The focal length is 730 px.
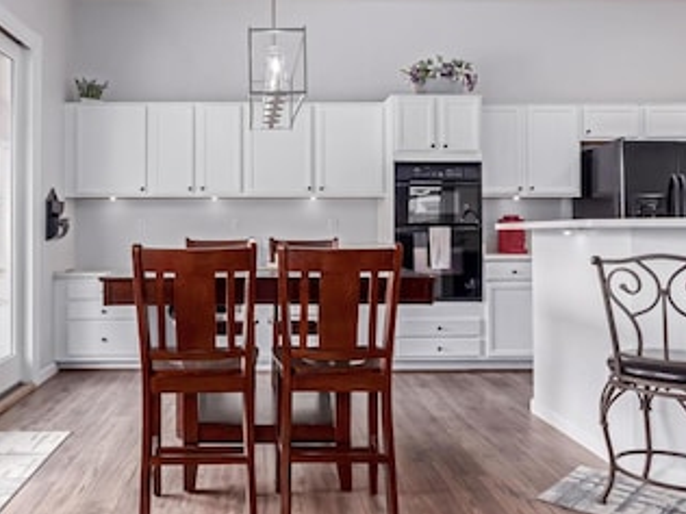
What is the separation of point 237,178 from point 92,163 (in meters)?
1.20

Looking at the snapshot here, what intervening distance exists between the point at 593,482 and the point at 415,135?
123 inches

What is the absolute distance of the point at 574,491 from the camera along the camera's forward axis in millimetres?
3274

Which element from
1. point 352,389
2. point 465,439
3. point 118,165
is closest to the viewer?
point 352,389

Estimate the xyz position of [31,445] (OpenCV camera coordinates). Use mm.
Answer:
(-1606, 970, 3644)

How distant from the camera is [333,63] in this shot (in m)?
6.28

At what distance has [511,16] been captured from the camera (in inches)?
254

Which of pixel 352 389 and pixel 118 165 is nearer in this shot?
pixel 352 389

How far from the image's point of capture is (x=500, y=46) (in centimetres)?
645

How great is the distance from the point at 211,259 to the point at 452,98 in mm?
3771

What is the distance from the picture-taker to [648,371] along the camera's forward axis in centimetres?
298

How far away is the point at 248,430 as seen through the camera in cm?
265

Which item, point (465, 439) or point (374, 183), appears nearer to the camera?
point (465, 439)

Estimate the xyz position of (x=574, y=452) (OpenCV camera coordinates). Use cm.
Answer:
(112, 96, 385)

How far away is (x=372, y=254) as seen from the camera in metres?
2.65

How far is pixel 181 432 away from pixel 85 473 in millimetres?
568

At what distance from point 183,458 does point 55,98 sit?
3738 millimetres

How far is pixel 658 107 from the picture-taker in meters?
6.22

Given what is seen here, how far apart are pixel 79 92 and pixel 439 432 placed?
3.88m

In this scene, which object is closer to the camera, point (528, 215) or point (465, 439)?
point (465, 439)

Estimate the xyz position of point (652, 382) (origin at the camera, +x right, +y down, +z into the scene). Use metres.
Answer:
(1.16, 0.47, 2.98)

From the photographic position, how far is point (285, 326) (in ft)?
8.82

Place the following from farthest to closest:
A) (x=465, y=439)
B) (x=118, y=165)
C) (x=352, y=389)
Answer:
(x=118, y=165) → (x=465, y=439) → (x=352, y=389)
